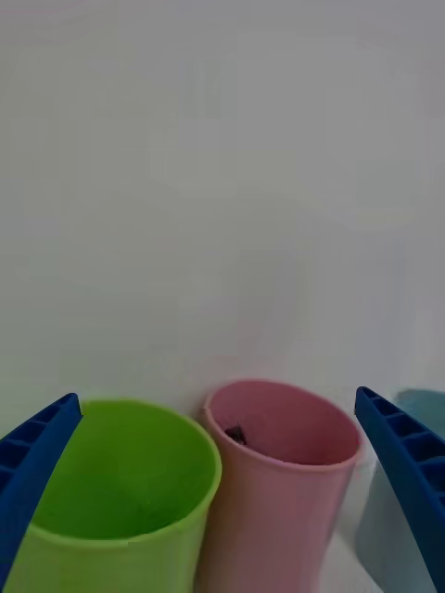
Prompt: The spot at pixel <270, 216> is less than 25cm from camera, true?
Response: No

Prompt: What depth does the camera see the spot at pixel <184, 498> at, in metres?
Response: Roughly 0.337m from the viewpoint.

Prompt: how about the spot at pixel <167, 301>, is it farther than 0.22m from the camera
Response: Yes

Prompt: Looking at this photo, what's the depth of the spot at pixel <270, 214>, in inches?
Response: It's 16.0in away.

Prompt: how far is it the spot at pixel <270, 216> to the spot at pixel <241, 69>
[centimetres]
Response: ~14.8cm

